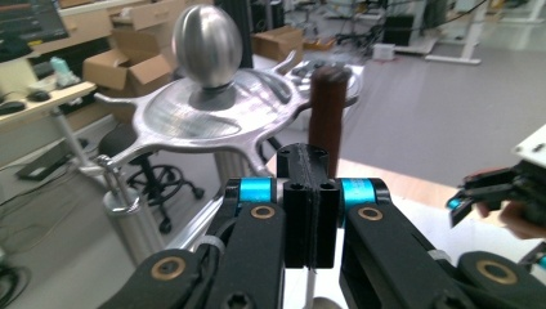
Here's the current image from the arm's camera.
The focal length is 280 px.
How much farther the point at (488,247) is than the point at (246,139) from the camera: 14.9in.
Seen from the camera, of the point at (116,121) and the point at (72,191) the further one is the point at (116,121).
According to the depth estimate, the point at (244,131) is 4.8in from the camera.
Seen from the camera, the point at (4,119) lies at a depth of 41.6in.
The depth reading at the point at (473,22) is 105.5in.
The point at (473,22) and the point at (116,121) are 134.5in apart.
